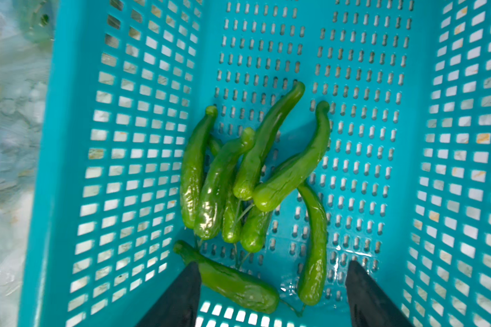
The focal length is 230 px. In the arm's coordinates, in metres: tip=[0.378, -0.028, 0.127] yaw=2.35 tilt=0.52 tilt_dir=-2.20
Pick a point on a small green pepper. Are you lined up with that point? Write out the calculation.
Small green pepper: pixel (270, 192)
Going straight down, the gripper lands at: (277, 212)
Error right in the image ≈ -0.004 m
Error up in the image ≈ 0.022 m
Image right, in the arm's axes = (cos(yaw), sin(yaw)) = (cos(2.35), sin(2.35)) = (-0.703, 0.711)
Image up, in the arm's axes = (-sin(yaw), cos(yaw)) = (-0.711, -0.703)
Move = error right · image right + error up · image up = -0.004 · (-0.703, 0.711) + 0.022 · (-0.711, -0.703) = (-0.013, -0.018) m
Target = tip + move = (0.378, -0.028) + (-0.013, -0.018) = (0.365, -0.046) m
Length of the move = √((-0.013)² + (-0.018)²) = 0.022 m
Lined up (within 0.02 m)? 0.022 ≥ 0.02, so no
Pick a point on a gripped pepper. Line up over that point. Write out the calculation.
Gripped pepper: pixel (216, 189)
Going straight down, the gripper lands at: (277, 212)
Error right in the image ≈ -0.045 m
Error up in the image ≈ 0.022 m
Image right, in the arm's axes = (cos(yaw), sin(yaw)) = (cos(2.35), sin(2.35)) = (-0.703, 0.711)
Image up, in the arm's axes = (-sin(yaw), cos(yaw)) = (-0.711, -0.703)
Move = error right · image right + error up · image up = -0.045 · (-0.703, 0.711) + 0.022 · (-0.711, -0.703) = (0.016, -0.047) m
Target = tip + move = (0.378, -0.028) + (0.016, -0.047) = (0.394, -0.075) m
Length of the move = √(0.016² + (-0.047)²) = 0.050 m
Lined up already (within 0.02 m)? 0.050 ≥ 0.02, so no
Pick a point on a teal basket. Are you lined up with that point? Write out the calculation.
Teal basket: pixel (430, 35)
Going straight down, the gripper lands at: (277, 212)
Error right in the image ≈ 0.126 m
Error up in the image ≈ 0.142 m
Image right, in the arm's axes = (cos(yaw), sin(yaw)) = (cos(2.35), sin(2.35)) = (-0.703, 0.711)
Image up, in the arm's axes = (-sin(yaw), cos(yaw)) = (-0.711, -0.703)
Move = error right · image right + error up · image up = 0.126 · (-0.703, 0.711) + 0.142 · (-0.711, -0.703) = (-0.190, -0.010) m
Target = tip + move = (0.378, -0.028) + (-0.190, -0.010) = (0.188, -0.038) m
Length of the move = √((-0.190)² + (-0.010)²) = 0.190 m
Lined up (within 0.02 m)? 0.190 ≥ 0.02, so no
